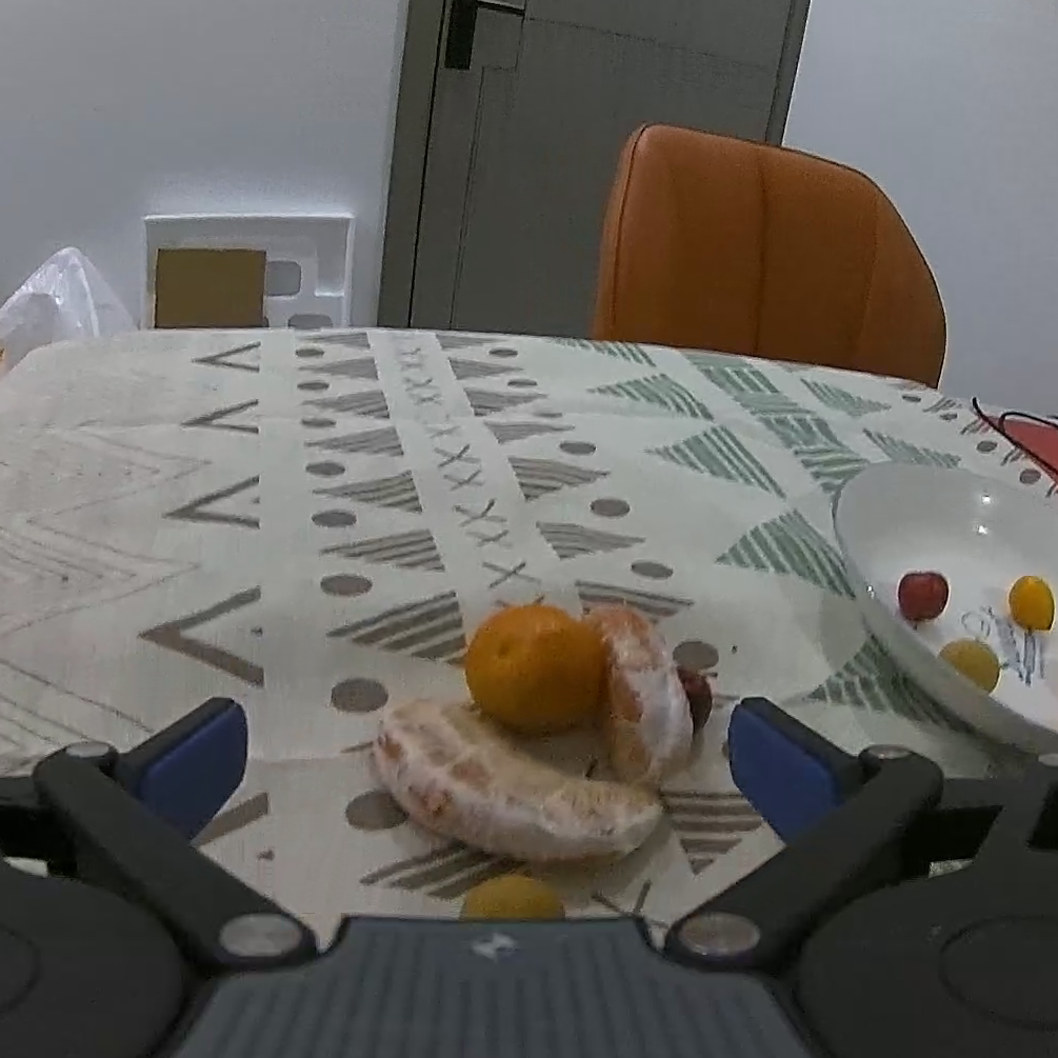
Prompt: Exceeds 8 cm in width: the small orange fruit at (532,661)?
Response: No.

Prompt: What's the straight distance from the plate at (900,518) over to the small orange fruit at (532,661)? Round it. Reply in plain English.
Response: The distance is about 23 cm.

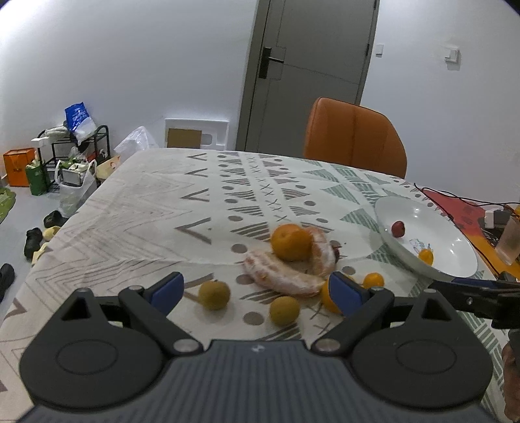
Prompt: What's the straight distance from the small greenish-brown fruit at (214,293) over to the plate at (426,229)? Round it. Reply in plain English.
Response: The distance is about 38 cm.

